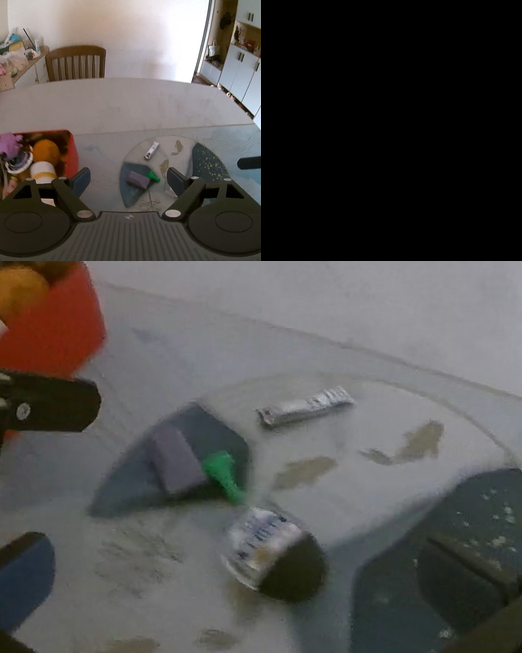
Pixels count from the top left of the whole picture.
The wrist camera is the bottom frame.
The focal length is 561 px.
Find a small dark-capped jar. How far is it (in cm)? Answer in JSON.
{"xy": [268, 554], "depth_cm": 24.6}
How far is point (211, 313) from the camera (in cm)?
39.7
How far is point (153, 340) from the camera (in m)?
0.382
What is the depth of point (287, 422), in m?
0.319
